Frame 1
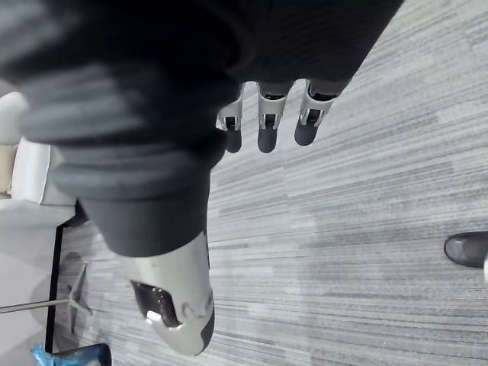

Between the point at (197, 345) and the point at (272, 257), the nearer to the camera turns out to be the point at (197, 345).
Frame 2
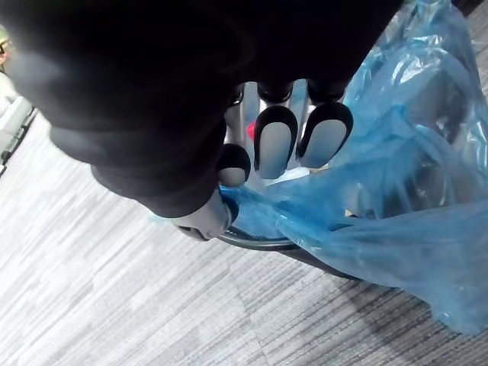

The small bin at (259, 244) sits 19 centimetres from the camera.
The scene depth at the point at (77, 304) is 82 centimetres.
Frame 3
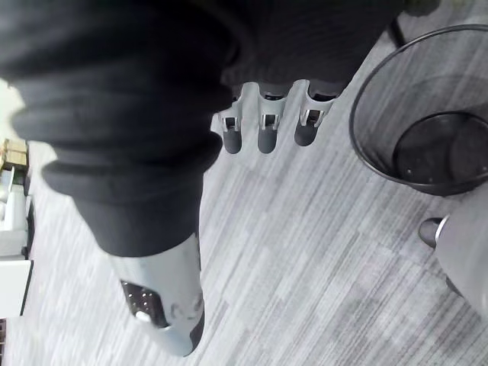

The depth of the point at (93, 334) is 156 centimetres.
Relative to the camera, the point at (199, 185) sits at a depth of 6 centimetres.
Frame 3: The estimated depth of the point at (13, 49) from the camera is 4 centimetres.
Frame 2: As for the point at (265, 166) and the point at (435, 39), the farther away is the point at (435, 39).
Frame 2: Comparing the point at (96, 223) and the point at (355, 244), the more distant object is the point at (96, 223).
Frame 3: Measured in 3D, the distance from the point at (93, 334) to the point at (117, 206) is 204 centimetres.
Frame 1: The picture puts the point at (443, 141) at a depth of 51 centimetres.
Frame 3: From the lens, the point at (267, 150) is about 18 centimetres away.
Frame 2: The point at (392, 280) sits 16 centimetres from the camera.
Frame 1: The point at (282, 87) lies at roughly 10 centimetres from the camera.
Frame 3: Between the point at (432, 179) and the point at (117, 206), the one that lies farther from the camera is the point at (432, 179).
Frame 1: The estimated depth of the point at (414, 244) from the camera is 52 centimetres.
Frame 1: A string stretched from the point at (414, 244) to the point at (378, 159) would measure 22 centimetres.
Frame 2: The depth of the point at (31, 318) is 89 centimetres.
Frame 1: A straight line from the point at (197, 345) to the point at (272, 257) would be 69 centimetres long.
